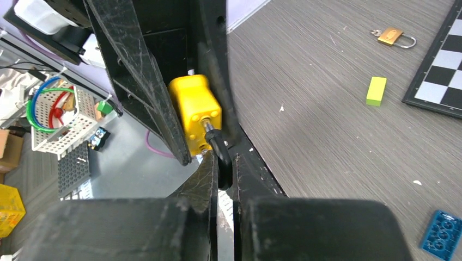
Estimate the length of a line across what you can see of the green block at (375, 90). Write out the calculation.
Real size: about 5.6 cm
Endpoints: (372, 105), (379, 77)
Size in the image = sqrt((379 - 372)^2 + (105 - 77)^2) = 29 px
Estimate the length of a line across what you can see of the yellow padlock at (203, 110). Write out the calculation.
Real size: about 2.5 cm
Endpoints: (181, 118), (219, 105)
Size in the image = sqrt((219 - 181)^2 + (118 - 105)^2) = 40 px
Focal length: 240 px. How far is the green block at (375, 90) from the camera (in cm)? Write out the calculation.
Distance = focal length * real size / size in the image = 240 * 5.6 / 29 = 46.3 cm
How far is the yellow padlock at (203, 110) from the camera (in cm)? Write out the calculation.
Distance = focal length * real size / size in the image = 240 * 2.5 / 40 = 15.0 cm
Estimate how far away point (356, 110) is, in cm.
46.6
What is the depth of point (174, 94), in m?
0.156
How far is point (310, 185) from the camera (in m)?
0.447
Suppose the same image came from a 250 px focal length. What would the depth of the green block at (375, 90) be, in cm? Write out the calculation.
Distance = focal length * real size / size in the image = 250 * 5.6 / 29 = 48.3 cm
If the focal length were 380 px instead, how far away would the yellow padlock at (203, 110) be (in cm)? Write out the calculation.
Distance = focal length * real size / size in the image = 380 * 2.5 / 40 = 23.8 cm
